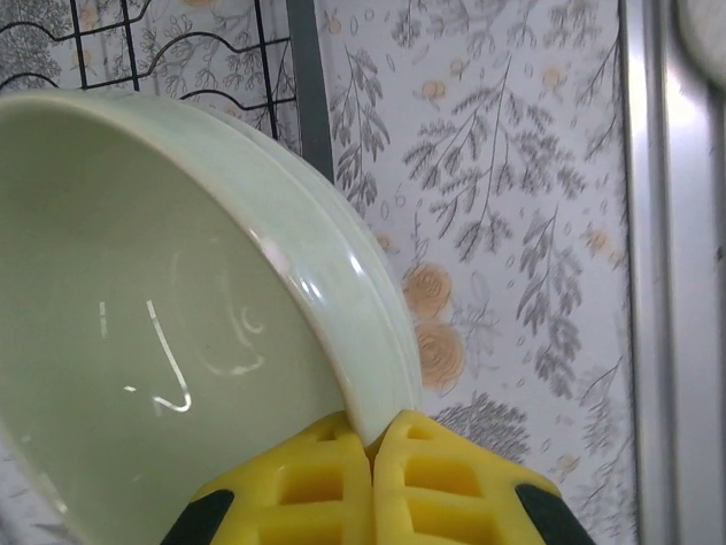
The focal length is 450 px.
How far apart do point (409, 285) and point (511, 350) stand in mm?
72

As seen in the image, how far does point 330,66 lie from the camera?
0.28m

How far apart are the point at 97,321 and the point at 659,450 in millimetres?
287

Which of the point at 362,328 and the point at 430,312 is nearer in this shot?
the point at 362,328

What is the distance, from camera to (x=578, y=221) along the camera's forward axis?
0.26 m

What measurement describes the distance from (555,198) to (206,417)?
0.22 metres

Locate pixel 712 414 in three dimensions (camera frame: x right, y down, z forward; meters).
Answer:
(0.193, 0.078, 0.243)

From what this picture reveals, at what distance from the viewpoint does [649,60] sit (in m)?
0.24

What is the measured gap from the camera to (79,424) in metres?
0.14

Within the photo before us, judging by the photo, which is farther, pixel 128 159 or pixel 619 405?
pixel 619 405

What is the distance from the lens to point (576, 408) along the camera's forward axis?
260 millimetres

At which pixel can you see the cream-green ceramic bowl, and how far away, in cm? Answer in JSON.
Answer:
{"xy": [144, 284], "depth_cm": 14.8}

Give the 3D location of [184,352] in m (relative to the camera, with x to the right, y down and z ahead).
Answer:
(-0.061, 0.027, 0.152)

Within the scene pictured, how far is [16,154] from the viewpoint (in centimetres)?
10.7

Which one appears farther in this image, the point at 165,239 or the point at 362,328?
the point at 165,239

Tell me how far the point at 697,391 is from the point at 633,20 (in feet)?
0.68

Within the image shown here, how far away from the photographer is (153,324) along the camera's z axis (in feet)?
0.49

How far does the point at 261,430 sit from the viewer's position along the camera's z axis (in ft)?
0.48
